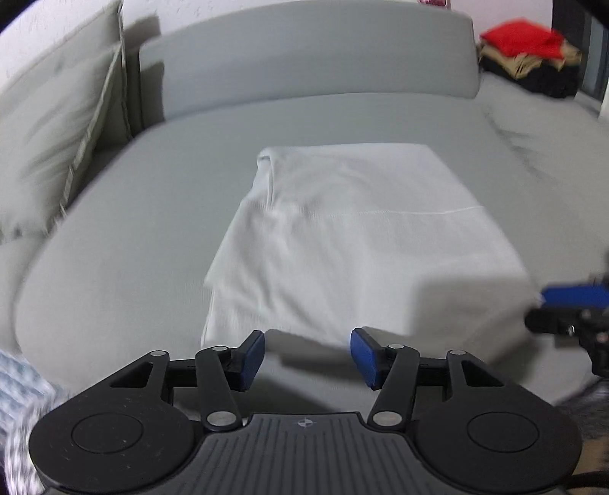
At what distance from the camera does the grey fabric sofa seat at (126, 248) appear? The depth is 27.8 cm.
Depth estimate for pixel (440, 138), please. That's 35.8 cm.
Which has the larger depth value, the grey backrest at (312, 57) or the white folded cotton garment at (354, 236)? The grey backrest is deeper.
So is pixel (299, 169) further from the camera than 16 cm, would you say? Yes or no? yes
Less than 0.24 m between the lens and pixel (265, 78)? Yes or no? no
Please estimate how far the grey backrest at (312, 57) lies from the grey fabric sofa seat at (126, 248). Estimated: 51.6 cm.
